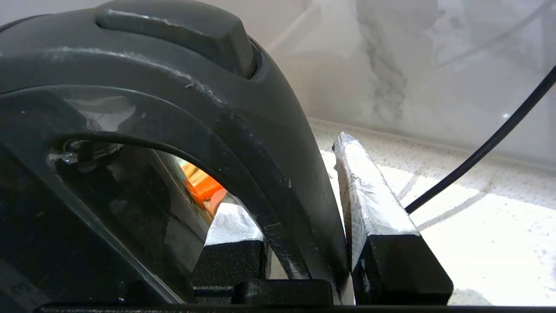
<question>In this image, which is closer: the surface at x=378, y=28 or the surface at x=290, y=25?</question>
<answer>The surface at x=378, y=28 is closer to the camera.</answer>
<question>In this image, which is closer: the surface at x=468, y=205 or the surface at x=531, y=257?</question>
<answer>The surface at x=531, y=257 is closer to the camera.</answer>
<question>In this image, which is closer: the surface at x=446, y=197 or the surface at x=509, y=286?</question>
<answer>The surface at x=509, y=286 is closer to the camera.</answer>
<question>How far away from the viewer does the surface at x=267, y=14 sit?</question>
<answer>I'd say 32.0 cm.</answer>
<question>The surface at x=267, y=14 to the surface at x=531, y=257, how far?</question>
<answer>I'd say 38.0 cm.</answer>
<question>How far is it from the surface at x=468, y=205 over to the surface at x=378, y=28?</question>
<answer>Approximately 23.3 cm.</answer>
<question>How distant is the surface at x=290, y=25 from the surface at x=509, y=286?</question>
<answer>Around 35.1 cm, point to point.</answer>
